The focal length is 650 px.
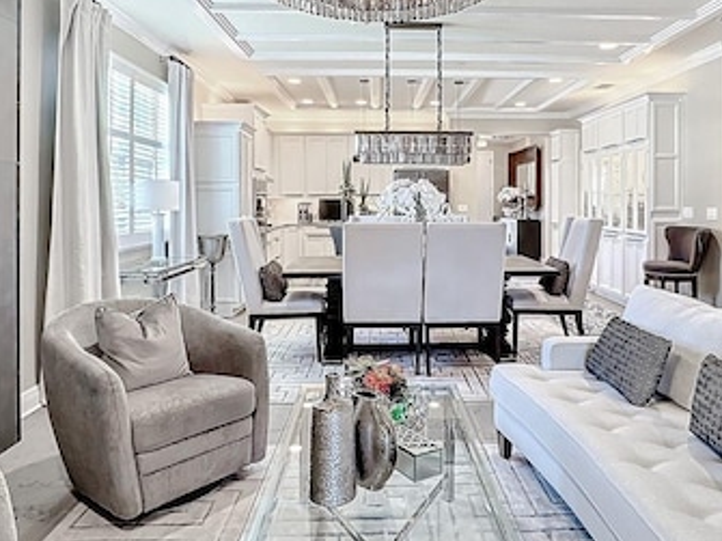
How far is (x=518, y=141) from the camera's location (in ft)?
37.1

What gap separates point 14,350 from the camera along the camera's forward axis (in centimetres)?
357

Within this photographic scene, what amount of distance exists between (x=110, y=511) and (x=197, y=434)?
422 mm

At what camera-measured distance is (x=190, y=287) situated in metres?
6.77

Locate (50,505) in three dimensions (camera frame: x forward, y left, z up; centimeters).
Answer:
(292, 130, -97)

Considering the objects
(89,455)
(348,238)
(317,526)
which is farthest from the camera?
(348,238)

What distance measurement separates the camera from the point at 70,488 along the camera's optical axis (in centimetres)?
308

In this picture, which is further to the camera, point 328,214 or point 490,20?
point 328,214

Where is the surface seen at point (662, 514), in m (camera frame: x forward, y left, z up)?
(1.70, -0.78, -0.62)

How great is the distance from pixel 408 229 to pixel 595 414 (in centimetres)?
238

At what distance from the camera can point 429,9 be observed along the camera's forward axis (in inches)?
100

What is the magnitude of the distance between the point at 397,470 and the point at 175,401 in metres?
1.11

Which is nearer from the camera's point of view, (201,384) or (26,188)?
(201,384)

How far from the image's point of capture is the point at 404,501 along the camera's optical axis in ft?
6.19

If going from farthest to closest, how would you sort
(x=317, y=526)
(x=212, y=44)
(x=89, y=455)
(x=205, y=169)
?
(x=205, y=169)
(x=212, y=44)
(x=89, y=455)
(x=317, y=526)

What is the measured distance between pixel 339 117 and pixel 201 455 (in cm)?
793

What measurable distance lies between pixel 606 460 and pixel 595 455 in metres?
0.05

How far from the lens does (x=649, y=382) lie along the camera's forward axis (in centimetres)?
258

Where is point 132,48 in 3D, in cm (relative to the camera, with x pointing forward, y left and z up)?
(560, 199, 196)

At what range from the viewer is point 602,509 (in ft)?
6.58

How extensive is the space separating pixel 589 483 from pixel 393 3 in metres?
1.88

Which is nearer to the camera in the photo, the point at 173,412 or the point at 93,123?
the point at 173,412

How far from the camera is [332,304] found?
5350 mm
